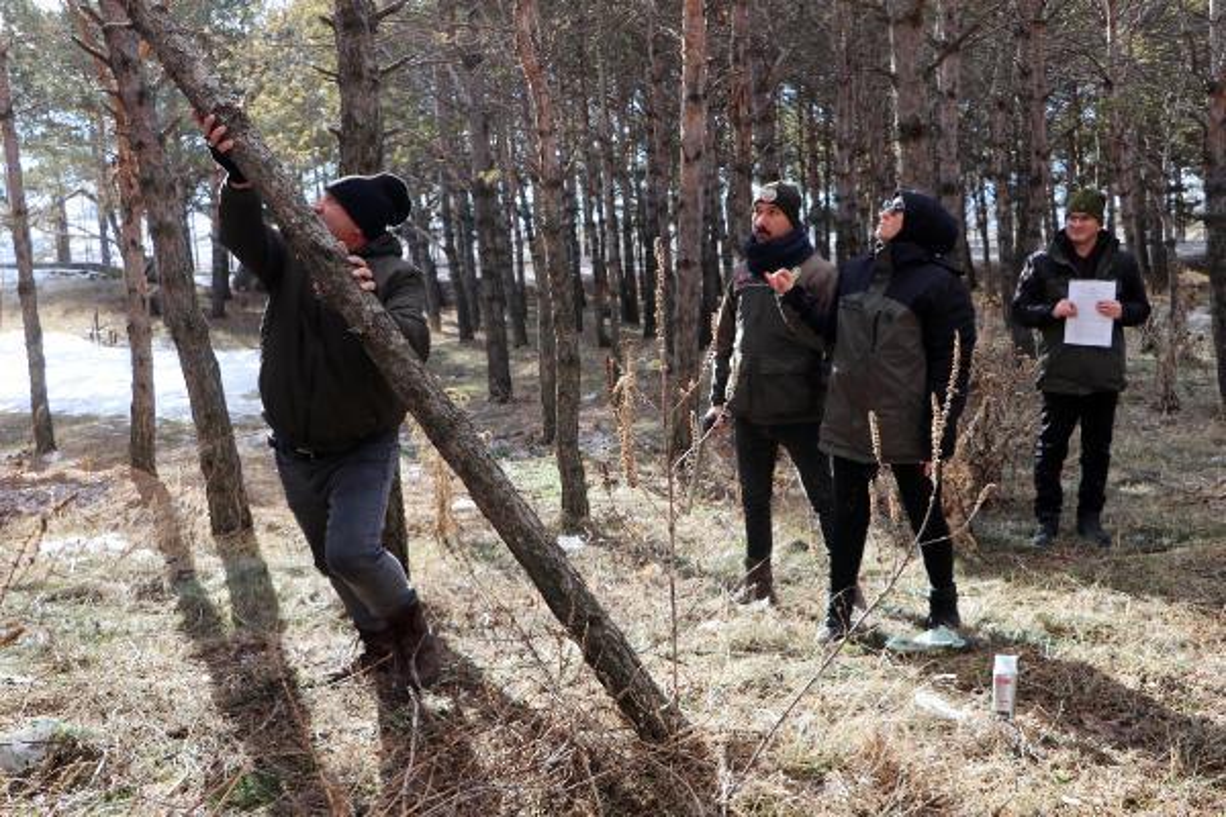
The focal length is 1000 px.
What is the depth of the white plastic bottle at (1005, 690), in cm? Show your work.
Endpoints: (1006, 654), (1003, 718)
Actual size ≈ 19.9 cm
Size in the image = √((1006 − 1003)² + (718 − 654)²) = 64 px
Distance = focal length × actual size / size in the image = 1000 × 19.9 / 64 = 310.9 cm
